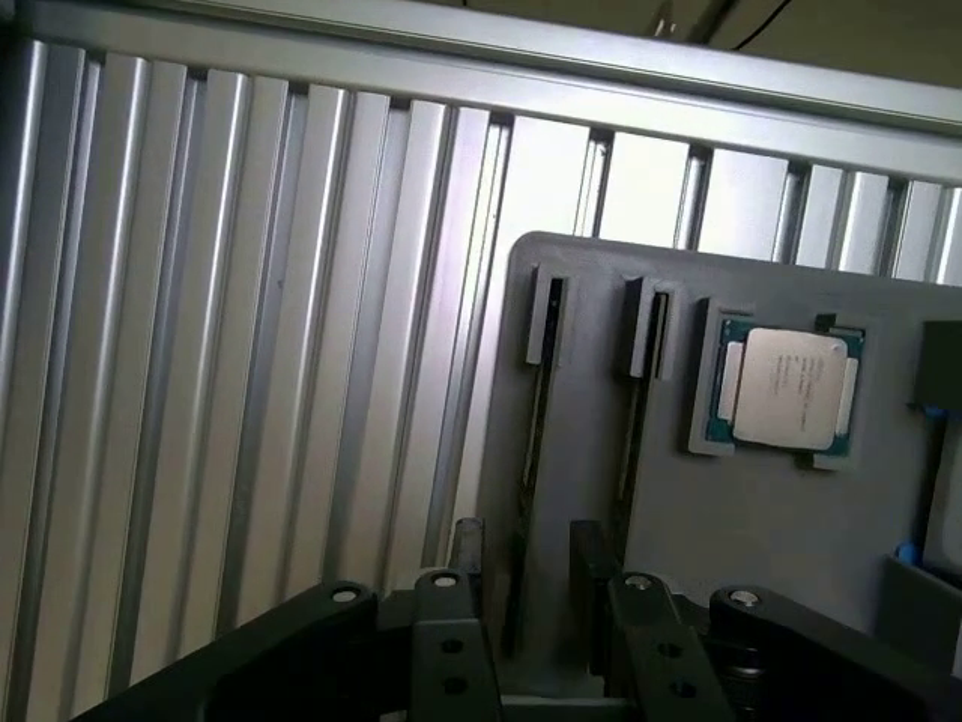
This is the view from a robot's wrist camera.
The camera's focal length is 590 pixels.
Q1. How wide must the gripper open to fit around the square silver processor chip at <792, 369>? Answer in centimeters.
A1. Best guess: 3.8 cm.

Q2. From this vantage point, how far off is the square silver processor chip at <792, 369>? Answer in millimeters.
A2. Close to 213 mm.

